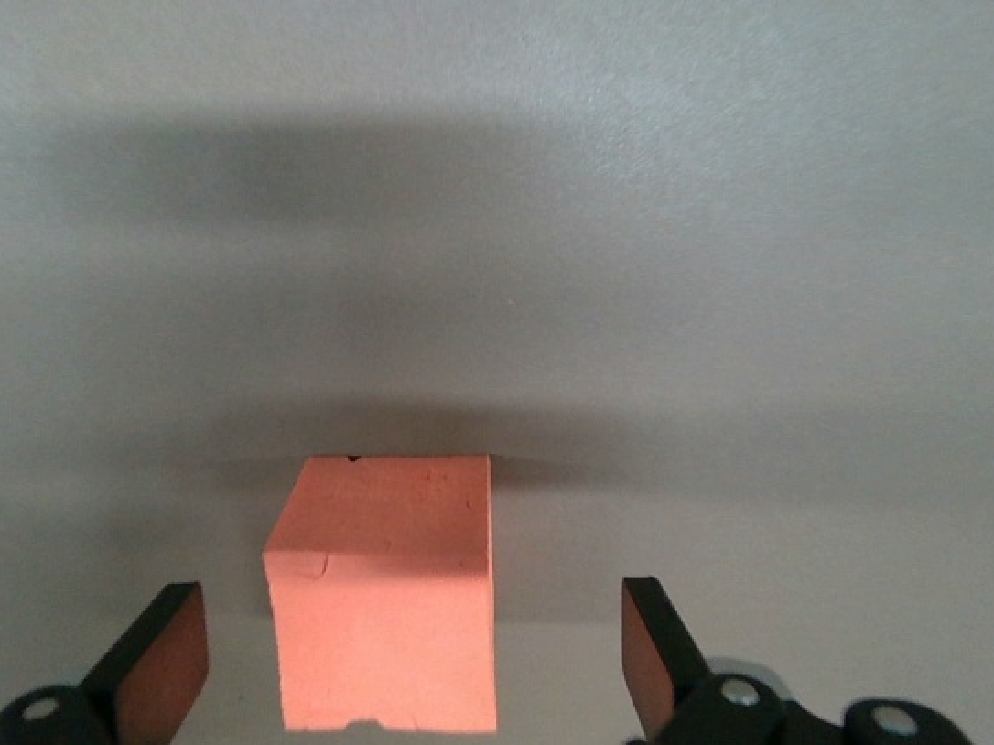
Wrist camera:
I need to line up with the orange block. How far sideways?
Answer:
left: 1.1 cm
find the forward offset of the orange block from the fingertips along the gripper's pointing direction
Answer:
~2.2 cm
